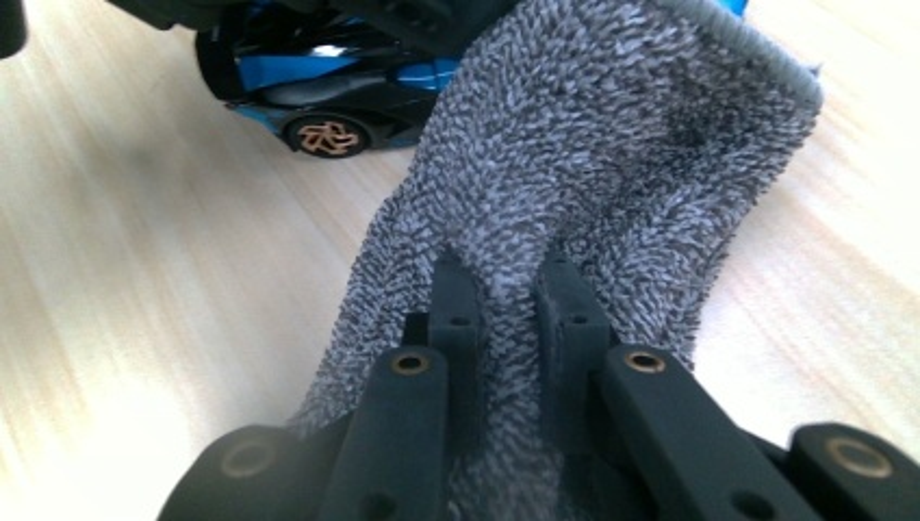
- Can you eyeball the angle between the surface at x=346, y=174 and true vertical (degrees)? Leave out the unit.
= 90
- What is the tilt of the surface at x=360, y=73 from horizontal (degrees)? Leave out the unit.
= 18
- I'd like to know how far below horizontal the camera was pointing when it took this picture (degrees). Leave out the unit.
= 70
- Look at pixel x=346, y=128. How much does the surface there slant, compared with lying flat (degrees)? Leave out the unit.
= 87
